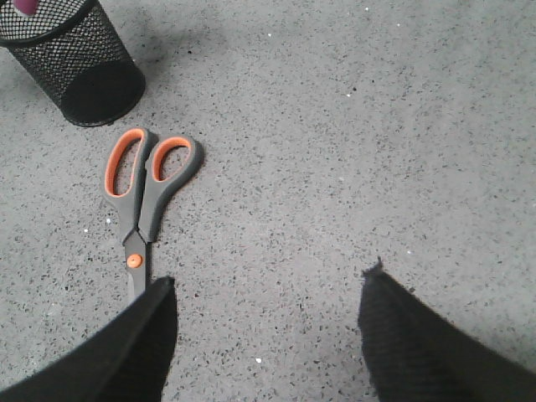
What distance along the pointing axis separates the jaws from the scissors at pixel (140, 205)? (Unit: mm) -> 191 mm
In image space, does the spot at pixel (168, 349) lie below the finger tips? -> Yes
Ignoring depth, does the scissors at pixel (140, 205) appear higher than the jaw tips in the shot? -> Yes
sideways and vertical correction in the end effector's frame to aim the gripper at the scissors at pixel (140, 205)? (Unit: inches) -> Left 3.8 in, down 1.9 in
